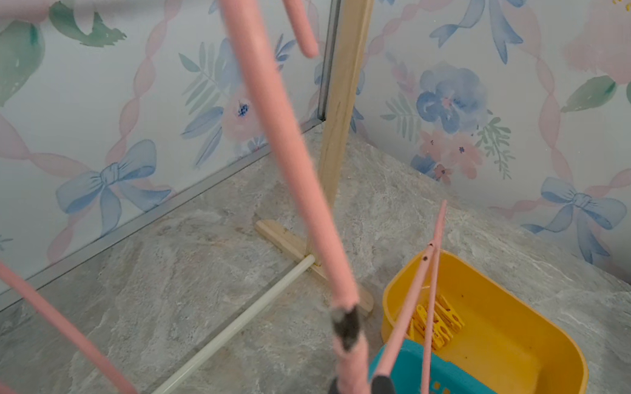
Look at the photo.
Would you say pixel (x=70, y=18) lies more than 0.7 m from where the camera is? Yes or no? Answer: no
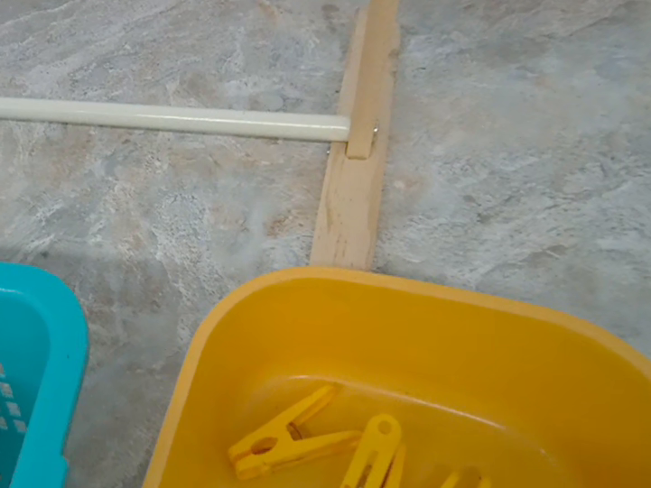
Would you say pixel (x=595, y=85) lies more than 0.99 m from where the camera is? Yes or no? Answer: no
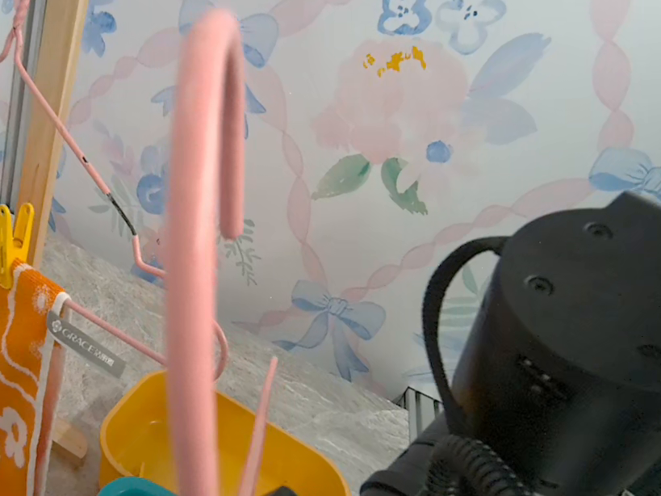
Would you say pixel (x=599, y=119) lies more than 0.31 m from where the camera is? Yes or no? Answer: yes
